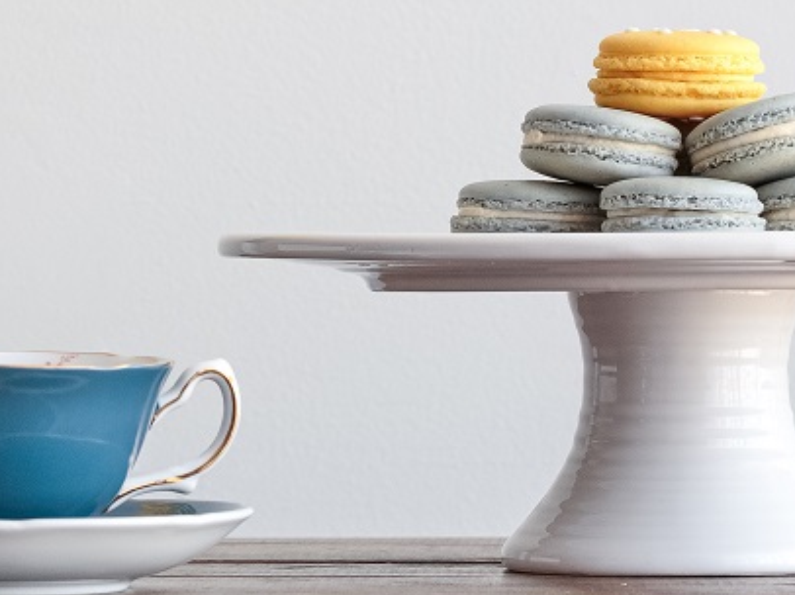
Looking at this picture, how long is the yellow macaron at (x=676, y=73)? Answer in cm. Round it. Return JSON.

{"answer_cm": 5}

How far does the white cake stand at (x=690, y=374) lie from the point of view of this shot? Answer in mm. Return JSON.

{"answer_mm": 1032}

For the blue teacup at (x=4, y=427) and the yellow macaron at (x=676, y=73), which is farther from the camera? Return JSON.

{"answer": "yellow macaron"}

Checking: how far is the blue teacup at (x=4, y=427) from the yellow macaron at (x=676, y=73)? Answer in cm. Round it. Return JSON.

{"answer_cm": 27}

